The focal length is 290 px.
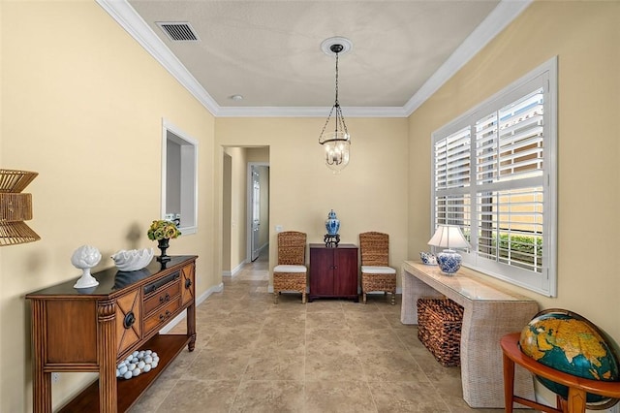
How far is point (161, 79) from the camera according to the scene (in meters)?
3.25

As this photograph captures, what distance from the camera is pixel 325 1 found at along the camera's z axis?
7.89ft

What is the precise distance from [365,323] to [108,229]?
118 inches

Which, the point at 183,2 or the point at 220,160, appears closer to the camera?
the point at 183,2

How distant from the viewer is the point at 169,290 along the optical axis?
2412 millimetres

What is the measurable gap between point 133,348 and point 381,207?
400 cm

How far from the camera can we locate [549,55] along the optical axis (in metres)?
2.07

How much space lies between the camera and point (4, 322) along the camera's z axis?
1.60 m

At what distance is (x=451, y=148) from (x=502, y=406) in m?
2.60

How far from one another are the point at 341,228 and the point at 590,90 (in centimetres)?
359

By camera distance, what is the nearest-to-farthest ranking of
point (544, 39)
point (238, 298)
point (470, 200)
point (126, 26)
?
point (544, 39) → point (126, 26) → point (470, 200) → point (238, 298)

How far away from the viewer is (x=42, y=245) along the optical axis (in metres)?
1.82

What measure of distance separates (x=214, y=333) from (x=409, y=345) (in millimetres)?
2183

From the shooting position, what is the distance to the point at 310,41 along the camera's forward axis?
296 centimetres

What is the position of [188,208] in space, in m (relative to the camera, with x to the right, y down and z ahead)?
(-1.76, 0.04, 4.23)

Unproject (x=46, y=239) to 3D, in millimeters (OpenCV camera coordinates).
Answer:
(-1663, 211, 1842)

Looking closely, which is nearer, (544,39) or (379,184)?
(544,39)

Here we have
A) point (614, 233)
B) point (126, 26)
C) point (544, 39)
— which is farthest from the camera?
point (126, 26)

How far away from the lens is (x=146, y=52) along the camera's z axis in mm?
2951

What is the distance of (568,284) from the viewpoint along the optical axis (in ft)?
6.26

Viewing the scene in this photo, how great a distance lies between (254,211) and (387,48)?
5.63m

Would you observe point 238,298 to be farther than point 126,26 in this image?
Yes

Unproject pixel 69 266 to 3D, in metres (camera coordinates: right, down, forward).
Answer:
(-1.66, 0.41, 2.02)
